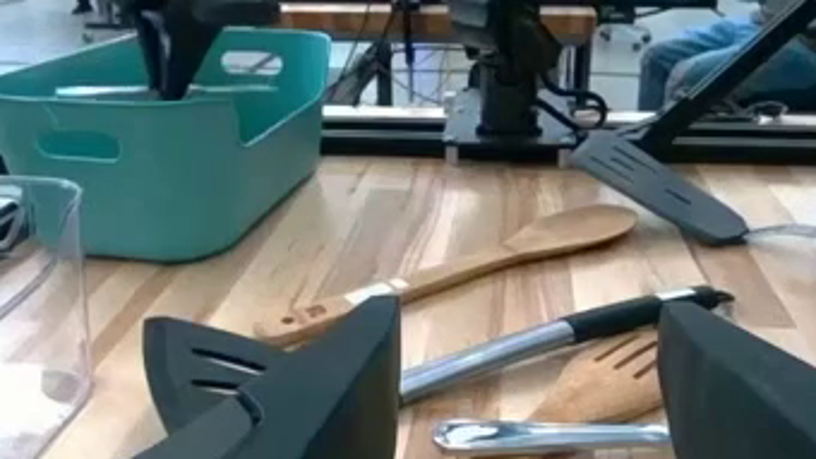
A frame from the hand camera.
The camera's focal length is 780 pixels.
Q1. What's the planar correction from the current tool axis to the silvery metal handle located at (x=464, y=436) in millimeters?
A1. left by 12; down by 159

Q2. Teleop check — nudging the hand 410 mm forward, would it still be short of the silvery metal handle located at (x=464, y=436)?
A2. No.

